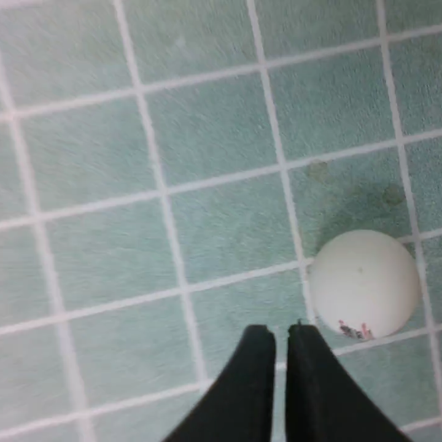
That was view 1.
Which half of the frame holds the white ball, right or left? right
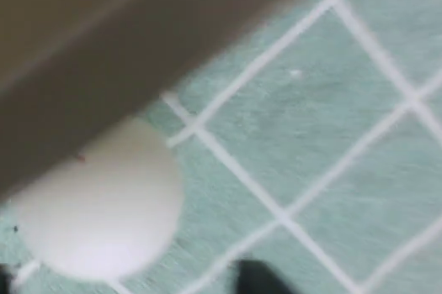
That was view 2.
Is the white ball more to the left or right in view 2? left
